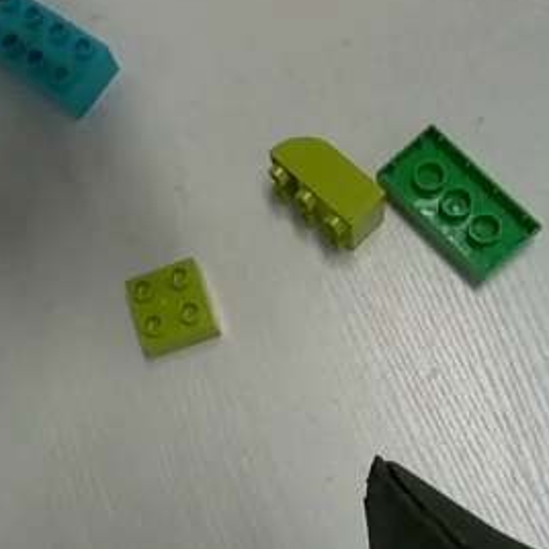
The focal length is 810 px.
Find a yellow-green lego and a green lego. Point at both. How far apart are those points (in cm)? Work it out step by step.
Yellow-green lego: pixel (332, 193), depth ≈ 32.0 cm
Green lego: pixel (449, 199), depth ≈ 33.6 cm
Offset across the image ≈ 5.2 cm
Depth offset = 33.6 - 32.0 = 1.6 cm
Total distance = √(offset across the image² + depth offset²) = √(5.2² + 1.6²) = 5.4 cm
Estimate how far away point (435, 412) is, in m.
0.328
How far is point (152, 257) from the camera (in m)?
0.362
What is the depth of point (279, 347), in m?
0.345
